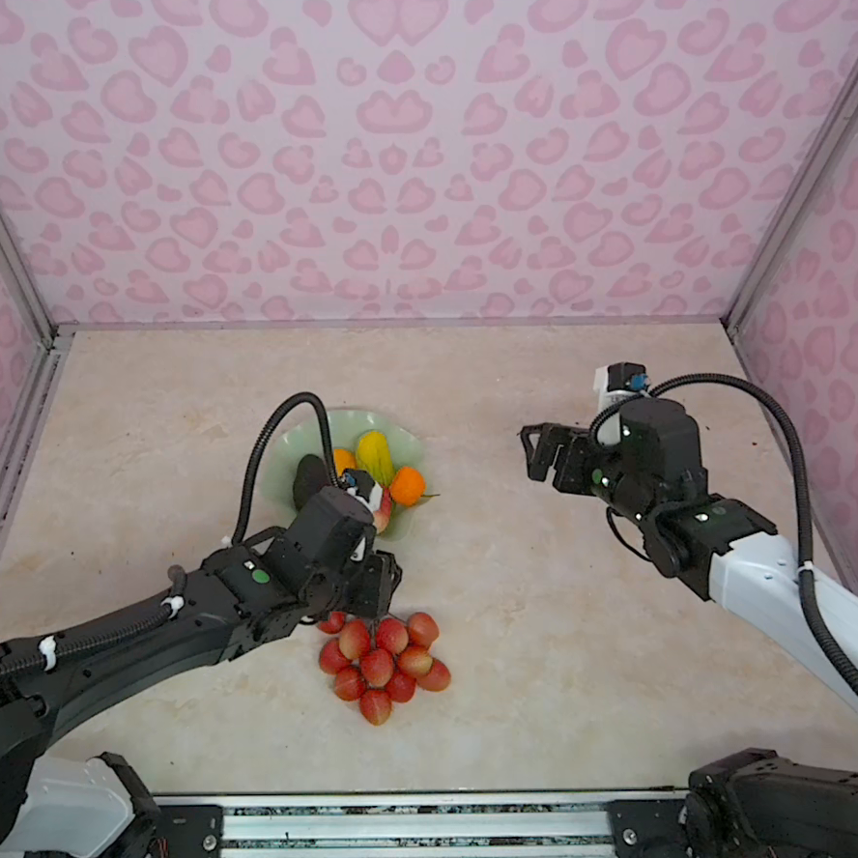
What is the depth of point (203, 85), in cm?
95.5
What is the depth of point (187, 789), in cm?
78.6
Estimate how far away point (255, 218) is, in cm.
111.2
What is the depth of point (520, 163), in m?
1.046
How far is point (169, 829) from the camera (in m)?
0.753
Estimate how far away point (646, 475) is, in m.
0.660
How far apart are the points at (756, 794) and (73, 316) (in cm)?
115.5
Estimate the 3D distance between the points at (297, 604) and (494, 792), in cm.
36.2
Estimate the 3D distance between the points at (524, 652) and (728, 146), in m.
0.751
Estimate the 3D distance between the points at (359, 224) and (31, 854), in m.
0.893
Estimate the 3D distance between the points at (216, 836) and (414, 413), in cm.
61.1
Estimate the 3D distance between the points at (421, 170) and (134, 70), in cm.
41.1
